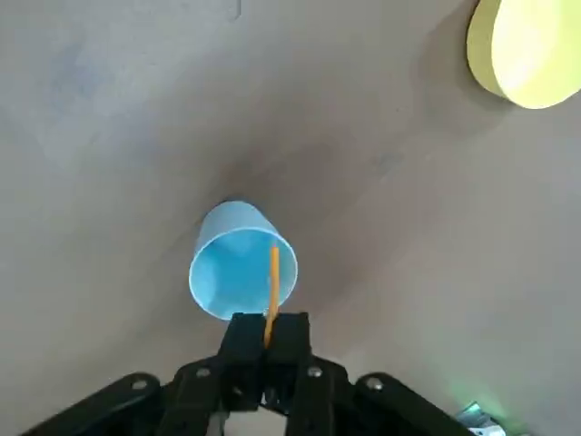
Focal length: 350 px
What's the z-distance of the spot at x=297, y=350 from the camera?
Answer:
119 mm.
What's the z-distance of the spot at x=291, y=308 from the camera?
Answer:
368 mm.
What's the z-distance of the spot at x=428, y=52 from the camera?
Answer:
300 mm.
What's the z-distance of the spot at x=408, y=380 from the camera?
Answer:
461 mm.
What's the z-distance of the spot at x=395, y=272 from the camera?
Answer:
384 mm.
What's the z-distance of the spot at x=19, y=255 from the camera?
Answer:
280 mm.
